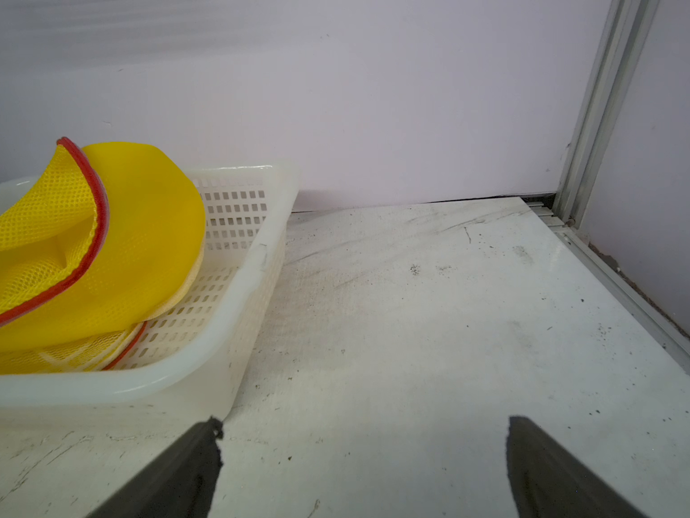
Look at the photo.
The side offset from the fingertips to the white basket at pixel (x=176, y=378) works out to 3.1 inches to the left.
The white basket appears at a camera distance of 5.1 inches.
